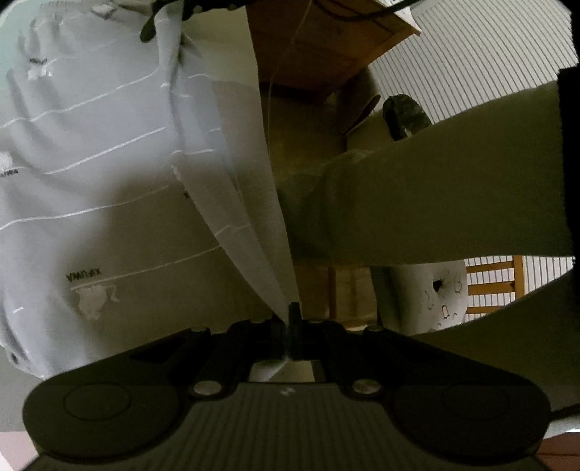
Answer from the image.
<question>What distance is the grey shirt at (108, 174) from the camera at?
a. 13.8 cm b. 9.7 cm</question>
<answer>a</answer>
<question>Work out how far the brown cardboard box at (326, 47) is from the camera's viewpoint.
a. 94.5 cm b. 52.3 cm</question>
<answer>b</answer>
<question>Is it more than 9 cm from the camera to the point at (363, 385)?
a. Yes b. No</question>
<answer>b</answer>
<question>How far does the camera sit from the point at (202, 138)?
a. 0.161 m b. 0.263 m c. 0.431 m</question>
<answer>a</answer>
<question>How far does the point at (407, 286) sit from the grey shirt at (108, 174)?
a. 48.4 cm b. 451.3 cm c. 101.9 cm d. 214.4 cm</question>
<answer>a</answer>
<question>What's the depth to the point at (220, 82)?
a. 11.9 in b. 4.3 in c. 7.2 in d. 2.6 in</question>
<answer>c</answer>
